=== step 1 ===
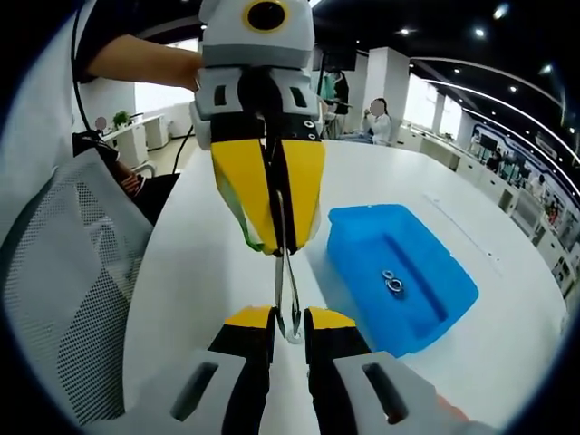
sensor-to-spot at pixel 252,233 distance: 7.2 centimetres.
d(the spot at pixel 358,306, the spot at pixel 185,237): 22.4 centimetres.
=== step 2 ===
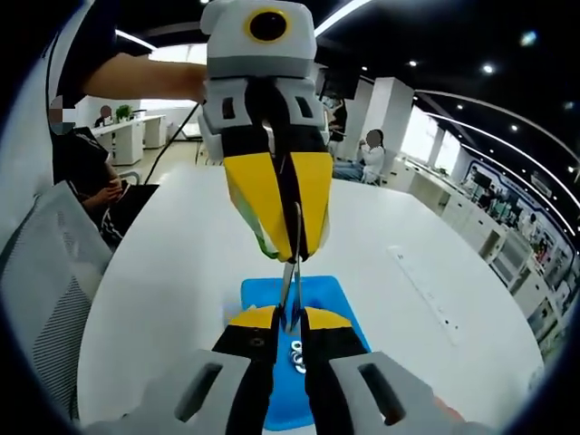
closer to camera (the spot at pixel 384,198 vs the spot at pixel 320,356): The spot at pixel 320,356.
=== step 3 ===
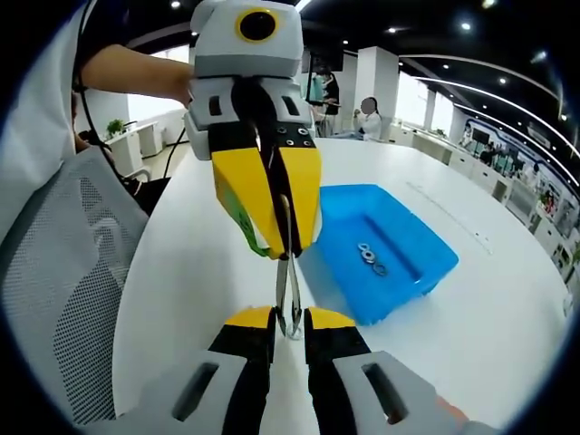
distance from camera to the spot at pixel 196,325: 13.4 centimetres.
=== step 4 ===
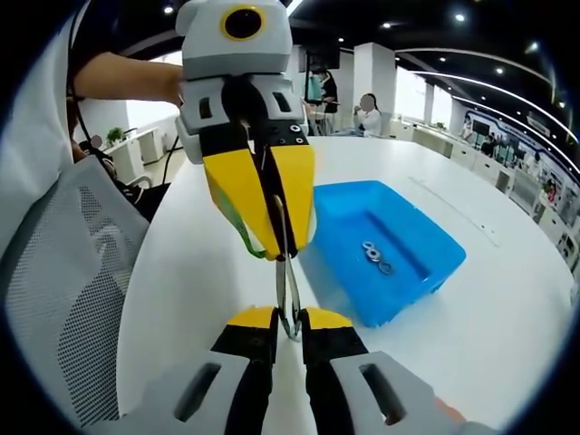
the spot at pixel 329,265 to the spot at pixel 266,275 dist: 6.6 centimetres.
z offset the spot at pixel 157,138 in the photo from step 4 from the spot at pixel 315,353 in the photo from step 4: 295.5 centimetres.
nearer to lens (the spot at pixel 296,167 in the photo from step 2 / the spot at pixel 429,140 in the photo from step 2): The spot at pixel 296,167 in the photo from step 2.
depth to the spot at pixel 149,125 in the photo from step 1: 266.7 centimetres.
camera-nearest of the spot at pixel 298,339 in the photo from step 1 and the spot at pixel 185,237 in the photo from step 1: The spot at pixel 298,339 in the photo from step 1.
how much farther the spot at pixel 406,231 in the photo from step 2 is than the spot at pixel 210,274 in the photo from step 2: 26.9 centimetres.
